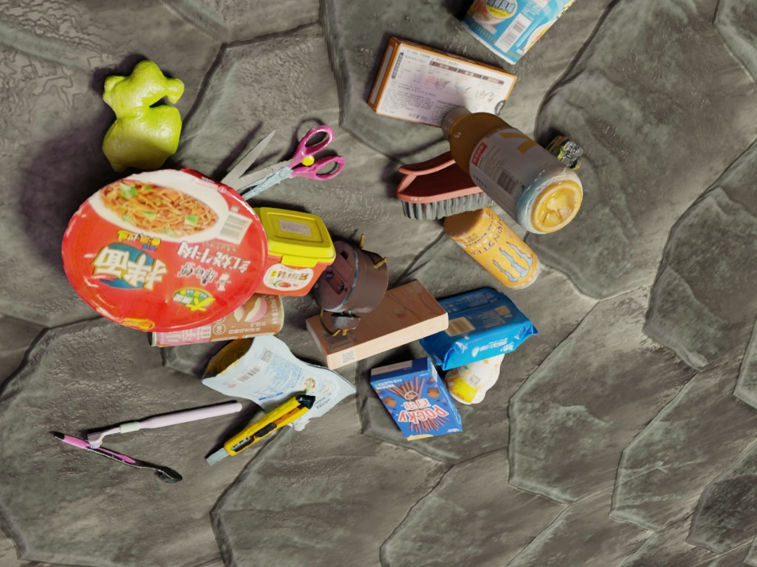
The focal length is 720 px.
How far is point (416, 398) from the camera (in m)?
1.008
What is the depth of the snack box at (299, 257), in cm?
78.9
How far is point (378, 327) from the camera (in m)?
0.876
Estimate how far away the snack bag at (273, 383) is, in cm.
92.1
